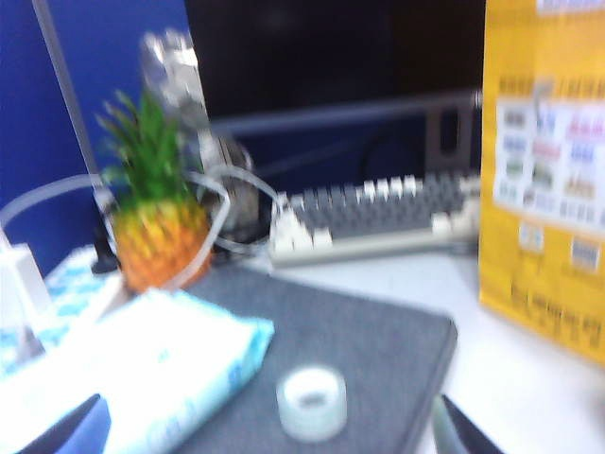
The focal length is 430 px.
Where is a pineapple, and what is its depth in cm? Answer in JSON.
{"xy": [161, 221], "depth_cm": 43.9}
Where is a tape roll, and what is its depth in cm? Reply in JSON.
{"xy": [312, 392], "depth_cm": 29.2}
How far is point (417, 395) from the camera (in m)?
0.295
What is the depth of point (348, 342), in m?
0.352
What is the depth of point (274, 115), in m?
0.485
